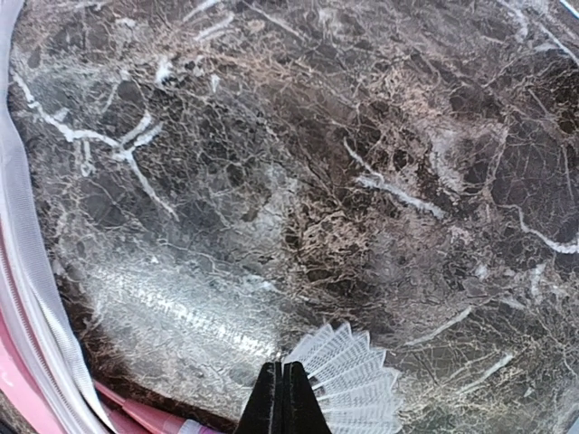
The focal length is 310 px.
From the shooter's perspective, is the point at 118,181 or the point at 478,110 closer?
the point at 478,110

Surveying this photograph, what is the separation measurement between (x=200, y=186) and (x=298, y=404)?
109 mm

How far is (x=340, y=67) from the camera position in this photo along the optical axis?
0.442 ft

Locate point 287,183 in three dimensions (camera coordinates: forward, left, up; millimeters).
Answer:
(143, -3, 16)

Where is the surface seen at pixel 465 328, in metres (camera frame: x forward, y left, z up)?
(0.142, -0.101, -0.061)

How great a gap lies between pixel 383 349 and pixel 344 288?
0.137 ft

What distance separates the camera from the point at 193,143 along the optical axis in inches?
5.71

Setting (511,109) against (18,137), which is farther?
(18,137)

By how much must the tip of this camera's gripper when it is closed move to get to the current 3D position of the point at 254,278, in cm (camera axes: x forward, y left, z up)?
(5.6, 1.3, 2.3)

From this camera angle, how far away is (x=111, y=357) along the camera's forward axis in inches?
6.45

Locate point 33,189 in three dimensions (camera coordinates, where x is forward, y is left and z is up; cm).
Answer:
(15.8, 16.2, 1.9)

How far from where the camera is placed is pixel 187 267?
152 millimetres

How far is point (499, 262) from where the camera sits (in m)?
0.137

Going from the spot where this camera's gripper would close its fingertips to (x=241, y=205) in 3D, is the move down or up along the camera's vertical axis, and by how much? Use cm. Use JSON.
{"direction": "up", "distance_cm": 5.8}

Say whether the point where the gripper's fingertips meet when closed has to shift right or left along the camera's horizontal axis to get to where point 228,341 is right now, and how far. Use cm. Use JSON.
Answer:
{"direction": "left", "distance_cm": 2.8}

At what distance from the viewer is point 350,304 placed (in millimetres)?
146

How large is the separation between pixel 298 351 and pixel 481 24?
20.5 cm

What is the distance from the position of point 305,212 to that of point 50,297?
159mm

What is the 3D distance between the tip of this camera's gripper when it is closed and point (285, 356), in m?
0.062

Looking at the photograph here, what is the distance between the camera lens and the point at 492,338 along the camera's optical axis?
14.1cm

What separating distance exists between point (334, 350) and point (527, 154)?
14.9 cm

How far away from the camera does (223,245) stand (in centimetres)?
14.9

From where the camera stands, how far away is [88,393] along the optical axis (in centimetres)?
14.3

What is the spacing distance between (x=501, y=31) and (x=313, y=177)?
141mm

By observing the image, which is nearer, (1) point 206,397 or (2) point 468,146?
(2) point 468,146
